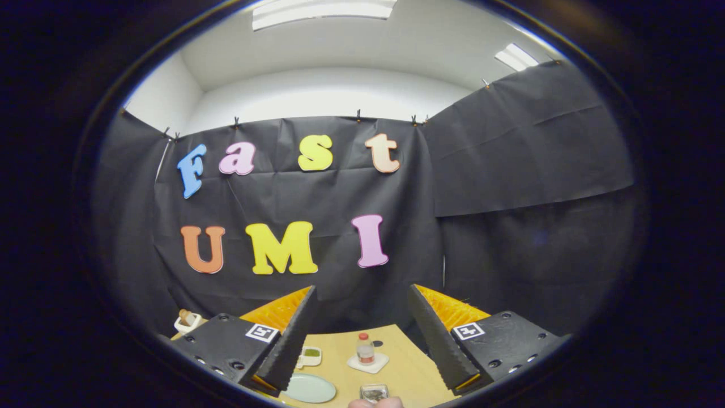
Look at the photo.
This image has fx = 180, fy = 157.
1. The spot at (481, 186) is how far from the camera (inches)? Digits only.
29.3
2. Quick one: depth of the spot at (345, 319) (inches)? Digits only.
30.7
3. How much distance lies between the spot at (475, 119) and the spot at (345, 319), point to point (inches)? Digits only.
55.2
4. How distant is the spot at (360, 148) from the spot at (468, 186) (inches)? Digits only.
26.5
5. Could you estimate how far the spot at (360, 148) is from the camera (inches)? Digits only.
42.0
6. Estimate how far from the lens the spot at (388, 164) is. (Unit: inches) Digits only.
42.3
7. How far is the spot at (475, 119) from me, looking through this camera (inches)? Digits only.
29.0
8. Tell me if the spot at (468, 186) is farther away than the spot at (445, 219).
no
